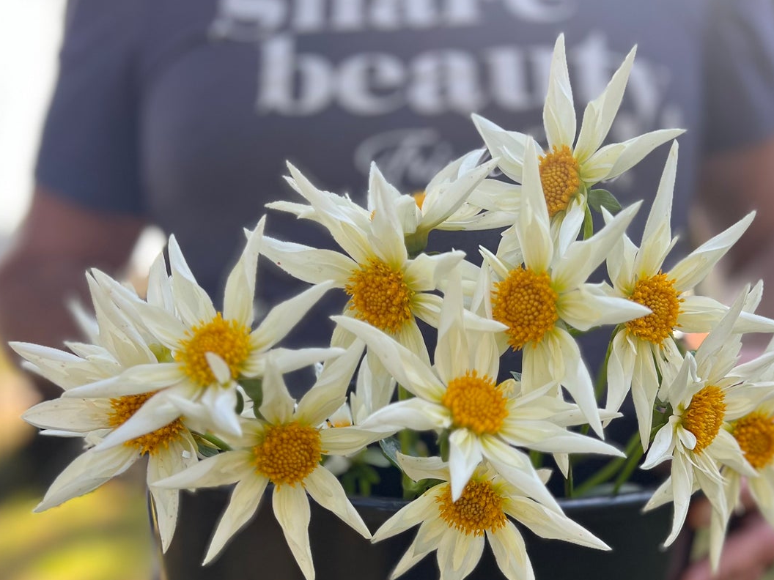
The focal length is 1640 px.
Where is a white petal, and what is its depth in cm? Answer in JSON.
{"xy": [533, 215], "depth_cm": 74.1}
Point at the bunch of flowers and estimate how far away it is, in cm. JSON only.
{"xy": [444, 362], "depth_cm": 74.2}
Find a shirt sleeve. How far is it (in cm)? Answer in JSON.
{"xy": [100, 76], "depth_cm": 124.4}
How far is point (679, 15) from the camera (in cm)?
123.0
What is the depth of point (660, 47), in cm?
120.6
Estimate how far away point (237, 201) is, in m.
1.190
